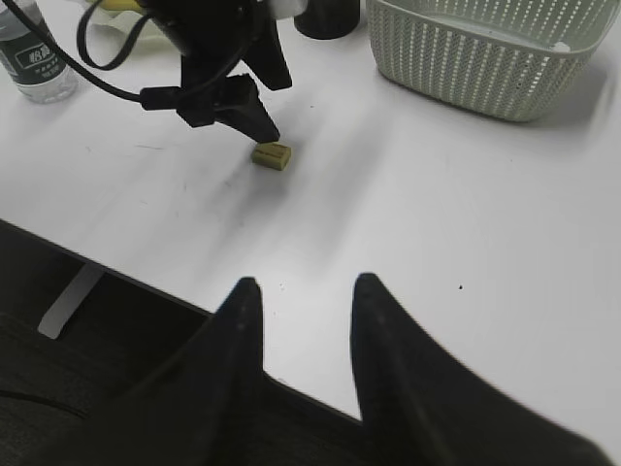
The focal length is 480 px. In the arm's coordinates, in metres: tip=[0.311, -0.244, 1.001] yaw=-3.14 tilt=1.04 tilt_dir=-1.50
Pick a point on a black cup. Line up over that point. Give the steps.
Black cup: pixel (325, 18)
Where the gripper would land: (344, 455)
Error right in the picture: about 0.006 m, ignoring height (the point only appears left of the landing spot because of the viewpoint)
Error up in the picture: about 0.410 m
Picture right, in the arm's axes = (cos(yaw), sin(yaw)) = (cos(-3.14), sin(-3.14)) = (-1.000, -0.002)
Picture up, in the arm's axes = (-sin(yaw), cos(yaw)) = (0.002, -1.000)
Move = error right * picture right + error up * picture up = 0.006 * (-1.000, -0.002) + 0.410 * (0.002, -1.000) = (-0.005, -0.410) m
New position = tip + move = (0.311, -0.244) + (-0.005, -0.410) = (0.306, -0.654) m
Distance to move = sqrt((-0.005)^2 + (-0.410)^2) = 0.410 m
Lined up before the move (within 0.02 m)? 0.410 >= 0.02, so no
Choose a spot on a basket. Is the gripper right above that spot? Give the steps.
Basket: pixel (467, 48)
Where the gripper would land: (344, 455)
Error right in the picture: about 0.119 m
Error up in the picture: about 0.282 m
Picture right, in the arm's axes = (cos(yaw), sin(yaw)) = (cos(-3.14), sin(-3.14)) = (-1.000, -0.002)
Picture up, in the arm's axes = (-sin(yaw), cos(yaw)) = (0.002, -1.000)
Move = error right * picture right + error up * picture up = 0.119 * (-1.000, -0.002) + 0.282 * (0.002, -1.000) = (-0.118, -0.282) m
New position = tip + move = (0.311, -0.244) + (-0.118, -0.282) = (0.193, -0.526) m
Distance to move = sqrt((-0.118)^2 + (-0.282)^2) = 0.306 m
Lined up (within 0.02 m)? 0.306 >= 0.02, so no
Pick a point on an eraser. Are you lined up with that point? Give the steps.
Eraser: pixel (274, 156)
Where the gripper would land: (344, 455)
Error right in the picture: about -0.047 m
Error up in the picture: about 0.235 m
Picture right, in the arm's axes = (cos(yaw), sin(yaw)) = (cos(-3.14), sin(-3.14)) = (-1.000, -0.002)
Picture up, in the arm's axes = (-sin(yaw), cos(yaw)) = (0.002, -1.000)
Move = error right * picture right + error up * picture up = -0.047 * (-1.000, -0.002) + 0.235 * (0.002, -1.000) = (0.047, -0.235) m
New position = tip + move = (0.311, -0.244) + (0.047, -0.235) = (0.358, -0.479) m
Distance to move = sqrt(0.047^2 + (-0.235)^2) = 0.240 m
Lined up (within 0.02 m)? 0.240 >= 0.02, so no
